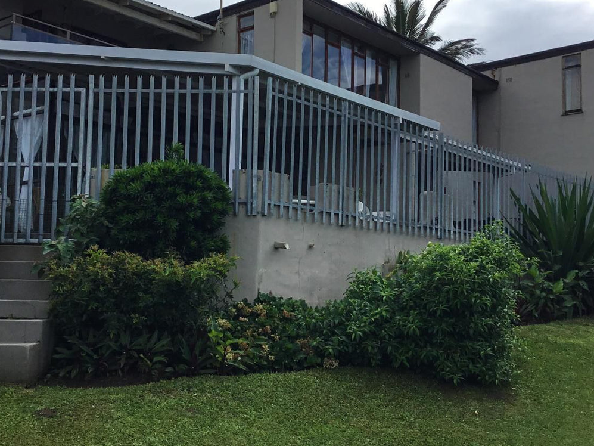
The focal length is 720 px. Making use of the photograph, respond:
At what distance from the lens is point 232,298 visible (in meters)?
7.62

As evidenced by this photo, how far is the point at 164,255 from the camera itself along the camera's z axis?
6985mm

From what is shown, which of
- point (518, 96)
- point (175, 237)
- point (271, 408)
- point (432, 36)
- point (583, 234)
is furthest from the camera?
point (432, 36)

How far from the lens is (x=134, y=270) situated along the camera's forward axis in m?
6.30

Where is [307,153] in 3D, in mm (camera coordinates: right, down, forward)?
(127, -875, 9102)

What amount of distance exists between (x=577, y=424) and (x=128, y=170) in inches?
186

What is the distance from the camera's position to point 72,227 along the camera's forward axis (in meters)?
7.32

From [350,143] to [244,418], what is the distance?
15.1ft

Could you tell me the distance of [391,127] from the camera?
9882 mm

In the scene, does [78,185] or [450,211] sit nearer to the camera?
[78,185]

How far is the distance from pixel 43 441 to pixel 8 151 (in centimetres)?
426

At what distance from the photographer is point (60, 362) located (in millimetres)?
6386

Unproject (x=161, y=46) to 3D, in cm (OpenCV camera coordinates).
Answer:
(-360, -469, 1920)

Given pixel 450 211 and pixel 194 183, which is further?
pixel 450 211

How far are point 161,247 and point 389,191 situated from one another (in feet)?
12.7

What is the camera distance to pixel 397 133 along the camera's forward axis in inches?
391

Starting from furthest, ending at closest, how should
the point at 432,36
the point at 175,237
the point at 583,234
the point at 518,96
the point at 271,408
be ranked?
the point at 432,36 > the point at 518,96 > the point at 583,234 > the point at 175,237 > the point at 271,408

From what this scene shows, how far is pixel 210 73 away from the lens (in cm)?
847

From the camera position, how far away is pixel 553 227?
1006 cm

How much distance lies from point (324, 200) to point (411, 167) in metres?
1.93

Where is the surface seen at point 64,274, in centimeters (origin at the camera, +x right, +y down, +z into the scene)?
(-205, 45, 640)

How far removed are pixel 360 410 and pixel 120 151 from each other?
6055 millimetres

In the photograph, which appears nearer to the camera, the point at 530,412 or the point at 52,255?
the point at 530,412
